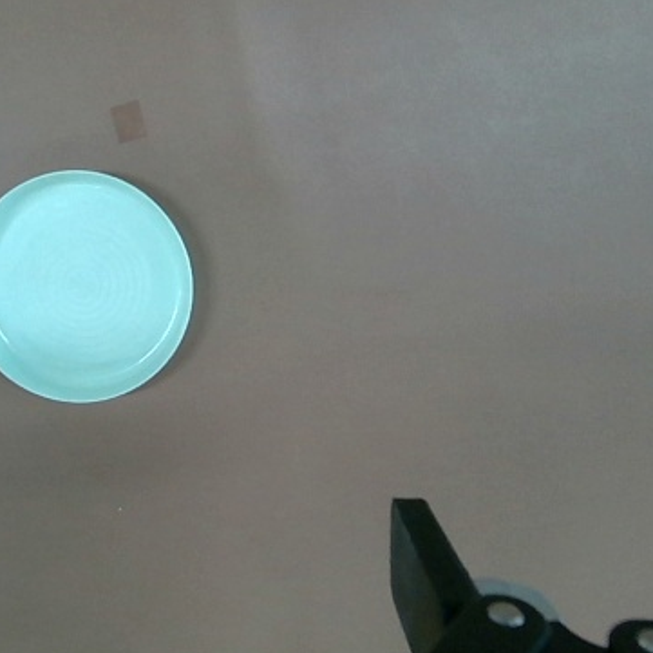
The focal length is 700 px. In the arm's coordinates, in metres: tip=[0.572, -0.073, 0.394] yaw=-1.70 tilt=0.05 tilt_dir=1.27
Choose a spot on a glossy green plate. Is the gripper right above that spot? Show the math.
Glossy green plate: at (75, 277)
Where the gripper would land: (244, 287)
Error right in the picture ≈ -0.136 m
Error up in the picture ≈ 0.011 m
Picture right, in the arm's axes = (cos(yaw), sin(yaw)) = (cos(-1.70), sin(-1.70)) = (-0.129, -0.992)
Picture up, in the arm's axes = (-sin(yaw), cos(yaw)) = (0.992, -0.129)
Move = error right × picture right + error up × picture up = -0.136 × (-0.129, -0.992) + 0.011 × (0.992, -0.129) = (0.028, 0.133) m
Goal = tip + move = (0.572, -0.073) + (0.028, 0.133) = (0.600, 0.060) m
Distance to move = √(0.028² + 0.133²) = 0.136 m
Lined up (within 0.02 m)? 0.136 ≥ 0.02, so no
